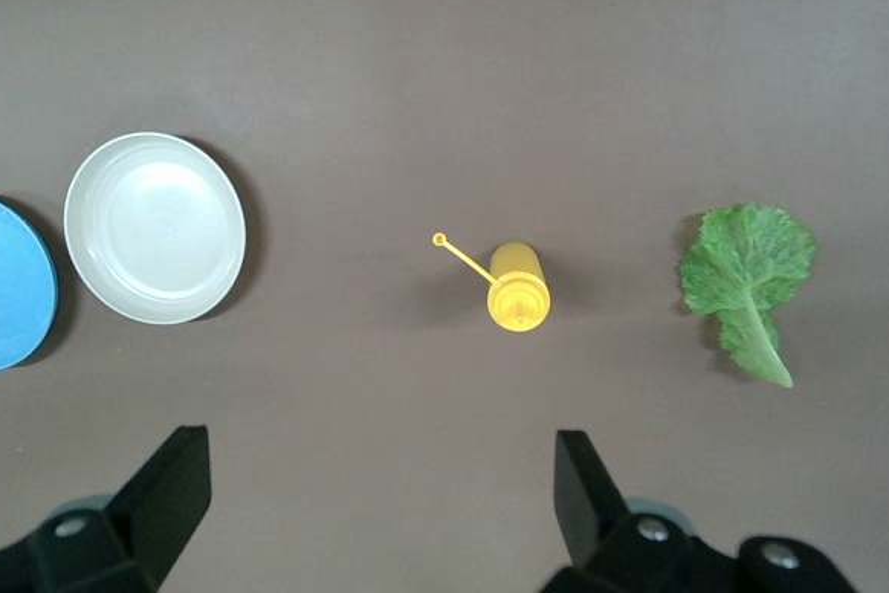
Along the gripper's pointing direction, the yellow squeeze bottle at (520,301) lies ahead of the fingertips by 27.5 cm.
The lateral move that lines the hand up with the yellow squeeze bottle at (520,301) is 8.3 cm right.
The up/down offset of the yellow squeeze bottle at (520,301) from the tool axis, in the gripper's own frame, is 2.7 cm down.
